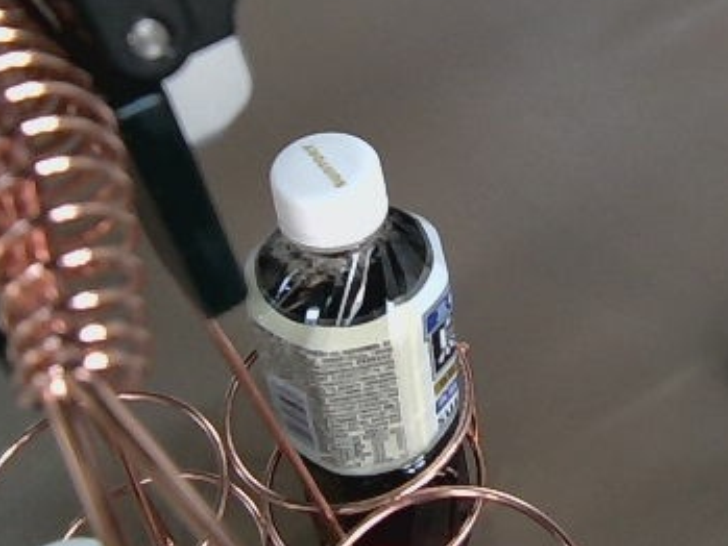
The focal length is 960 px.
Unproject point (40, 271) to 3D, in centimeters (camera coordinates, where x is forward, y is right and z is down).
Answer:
(11.0, -3.5, 0.0)

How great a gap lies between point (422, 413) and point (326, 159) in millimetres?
89

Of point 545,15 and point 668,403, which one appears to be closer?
point 668,403

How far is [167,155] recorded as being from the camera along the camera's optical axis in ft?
0.400

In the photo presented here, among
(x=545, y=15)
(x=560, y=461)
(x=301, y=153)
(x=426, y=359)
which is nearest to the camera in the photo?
(x=301, y=153)

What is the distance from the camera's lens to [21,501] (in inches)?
18.45

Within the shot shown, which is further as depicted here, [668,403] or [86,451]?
[668,403]

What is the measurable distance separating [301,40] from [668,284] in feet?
1.028

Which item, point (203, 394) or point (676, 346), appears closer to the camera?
point (676, 346)

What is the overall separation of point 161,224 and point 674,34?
0.526 m

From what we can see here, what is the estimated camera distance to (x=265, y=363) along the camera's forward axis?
29.3 cm

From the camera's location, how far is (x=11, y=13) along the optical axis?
0.380ft

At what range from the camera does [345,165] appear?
0.259m

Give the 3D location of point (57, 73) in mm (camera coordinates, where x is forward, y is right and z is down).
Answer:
(113, -35, -23)

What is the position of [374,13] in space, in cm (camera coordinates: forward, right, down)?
(65.8, 0.7, -17.8)

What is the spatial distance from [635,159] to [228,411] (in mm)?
257

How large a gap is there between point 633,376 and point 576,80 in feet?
0.701

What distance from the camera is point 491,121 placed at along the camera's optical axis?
568 mm

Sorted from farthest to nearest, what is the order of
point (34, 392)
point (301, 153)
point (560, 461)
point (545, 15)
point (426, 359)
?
1. point (545, 15)
2. point (560, 461)
3. point (426, 359)
4. point (301, 153)
5. point (34, 392)

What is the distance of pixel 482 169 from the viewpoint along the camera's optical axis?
54.5 cm

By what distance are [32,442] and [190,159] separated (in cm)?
40.2

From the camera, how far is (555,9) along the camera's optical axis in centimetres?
62.4

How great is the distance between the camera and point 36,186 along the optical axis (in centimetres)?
10.9
